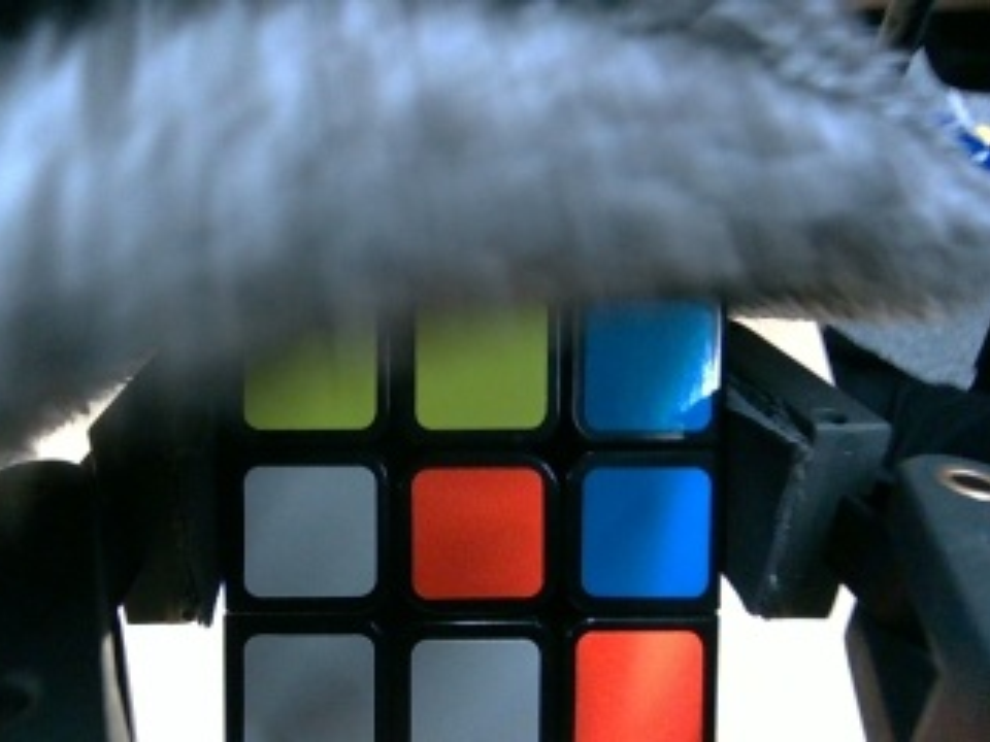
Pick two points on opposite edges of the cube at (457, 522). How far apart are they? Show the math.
Actual size ≈ 5.7 cm
Opposite edges: (224, 522), (716, 522)
Apparent size = 716 − 224 = 492 px
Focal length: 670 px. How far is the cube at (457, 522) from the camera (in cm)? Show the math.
Distance = focal length × actual size / apparent size = 670 × 5.7 / 492 = 7.8 cm
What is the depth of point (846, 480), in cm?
7.1
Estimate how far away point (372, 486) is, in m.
0.077
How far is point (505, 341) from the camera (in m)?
0.077
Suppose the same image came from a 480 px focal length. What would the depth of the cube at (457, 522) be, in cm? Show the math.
Distance = focal length × actual size / apparent size = 480 × 5.7 / 492 = 5.6 cm
